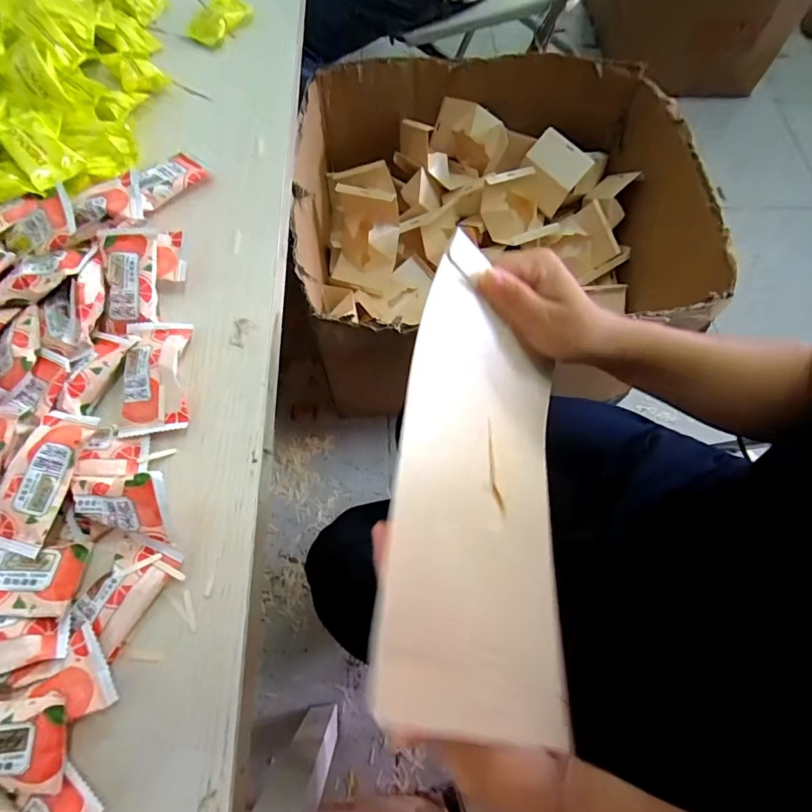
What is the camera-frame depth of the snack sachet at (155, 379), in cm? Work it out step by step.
Edges: (158, 322), (153, 433)
Real size parallel to the image plane ≈ 6.8 cm
Size in pixels = √((158 − 153)² + (433 − 322)²) = 111 px
Focal length ≈ 460 px
Depth = focal length × real size / size in pixels = 460 × 6.8 / 111 = 28.2 cm
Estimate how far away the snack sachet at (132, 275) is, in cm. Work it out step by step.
Edges: (121, 229), (122, 334)
Real size parallel to the image plane ≈ 6.9 cm
Size in pixels = √((122 − 121)² + (334 − 229)²) = 105 px
Depth = focal length × real size / size in pixels = 460 × 6.9 / 105 = 30.2 cm
